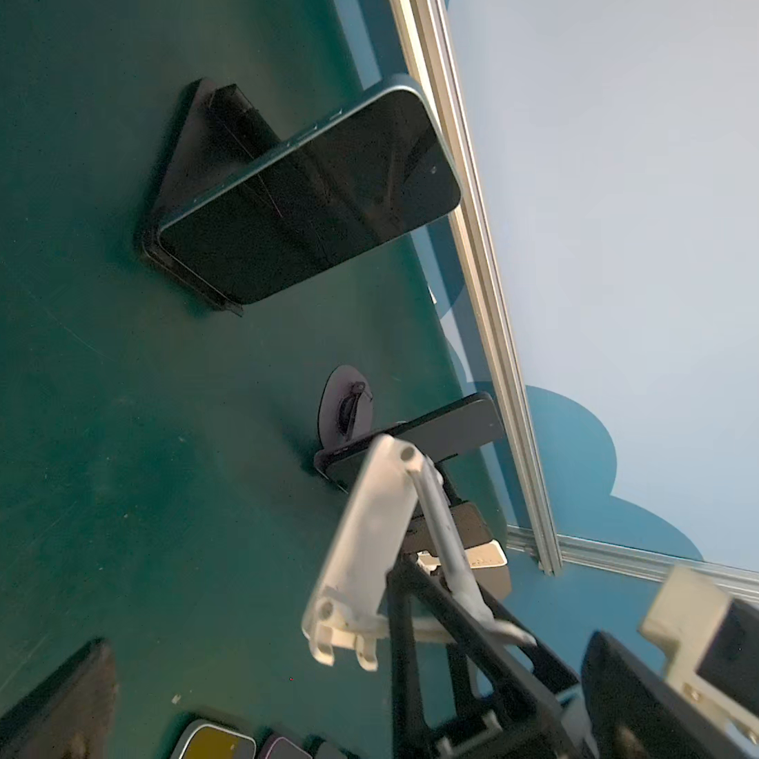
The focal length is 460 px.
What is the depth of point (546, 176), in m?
0.431
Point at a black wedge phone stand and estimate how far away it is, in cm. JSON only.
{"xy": [199, 145], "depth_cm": 26.9}
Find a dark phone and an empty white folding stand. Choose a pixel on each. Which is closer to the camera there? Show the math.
Dark phone: pixel (313, 204), depth ≈ 21.9 cm
Empty white folding stand: pixel (363, 540), depth ≈ 24.8 cm
Depths: 21.9 < 24.8
Closer: dark phone
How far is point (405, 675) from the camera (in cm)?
18.2
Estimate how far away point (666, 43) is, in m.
0.335
